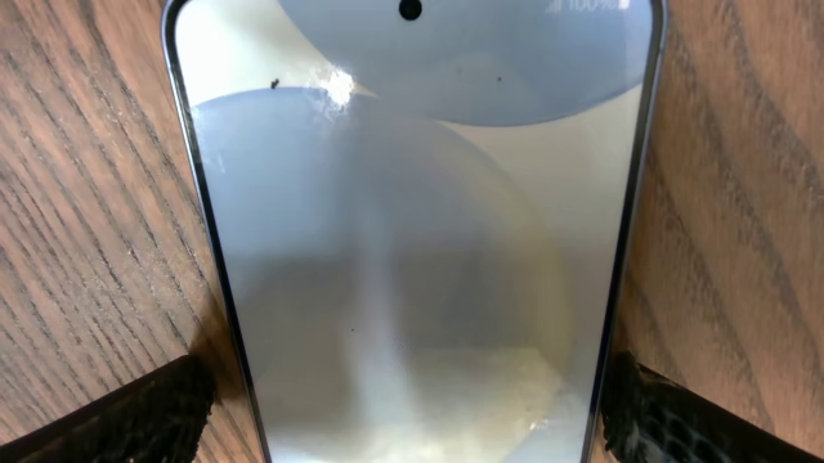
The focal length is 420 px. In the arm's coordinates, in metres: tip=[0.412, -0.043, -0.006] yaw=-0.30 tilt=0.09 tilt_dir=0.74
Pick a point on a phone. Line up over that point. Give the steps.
Phone: pixel (412, 232)
Where the gripper would land: (409, 380)
Gap right in the image: about 0.001 m
Gap up in the image: about 0.037 m
Image right, in the arm's axes = (cos(yaw), sin(yaw)) = (cos(-0.30), sin(-0.30)) = (0.955, -0.296)
Image up, in the arm's axes = (-sin(yaw), cos(yaw)) = (0.296, 0.955)
Move = gap right * image right + gap up * image up = 0.001 * (0.955, -0.296) + 0.037 * (0.296, 0.955) = (0.012, 0.035) m
Target = tip + move = (0.412, -0.043) + (0.012, 0.035) = (0.424, -0.008) m
Distance to move = sqrt(0.012^2 + 0.035^2) = 0.037 m
Lined up to begin with (within 0.02 m)? 0.037 >= 0.02, so no
